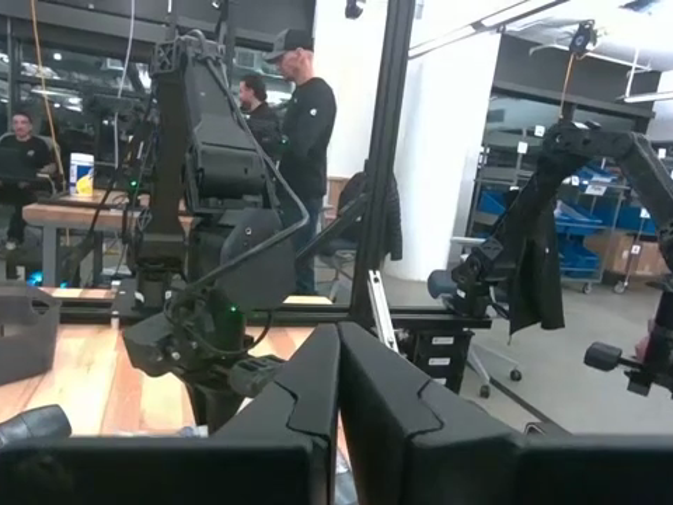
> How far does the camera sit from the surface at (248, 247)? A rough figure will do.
0.3 metres from the camera.
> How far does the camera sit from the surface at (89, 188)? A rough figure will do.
2.3 metres from the camera.
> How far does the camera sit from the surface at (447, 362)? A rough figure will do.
0.9 metres from the camera.
